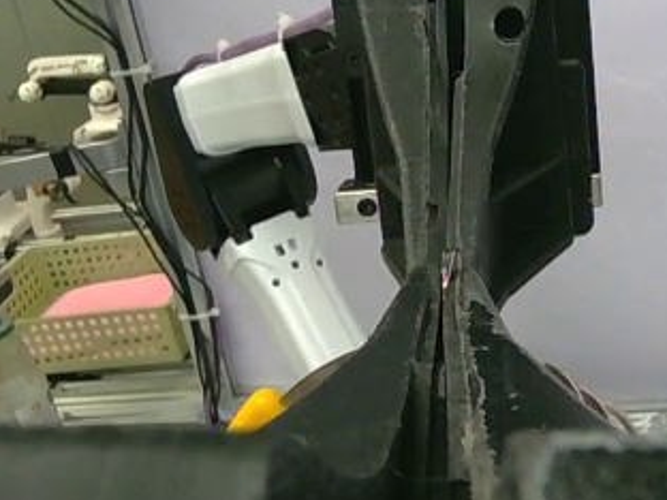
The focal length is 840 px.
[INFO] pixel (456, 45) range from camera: 20 cm
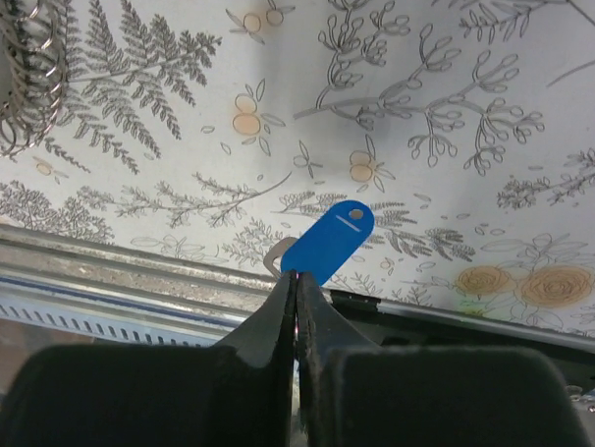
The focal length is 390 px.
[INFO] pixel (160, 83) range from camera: 17 cm
